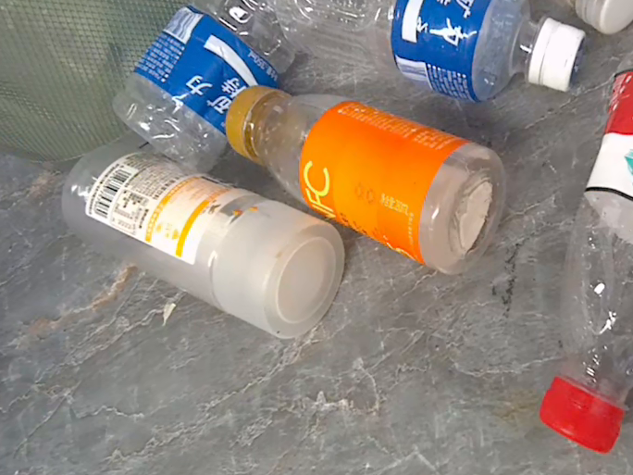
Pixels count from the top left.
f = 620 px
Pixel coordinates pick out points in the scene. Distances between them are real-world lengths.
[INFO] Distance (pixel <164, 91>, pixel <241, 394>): 16 cm.
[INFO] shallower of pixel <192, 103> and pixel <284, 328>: Pixel <284, 328>.
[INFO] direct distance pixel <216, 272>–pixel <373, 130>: 10 cm.
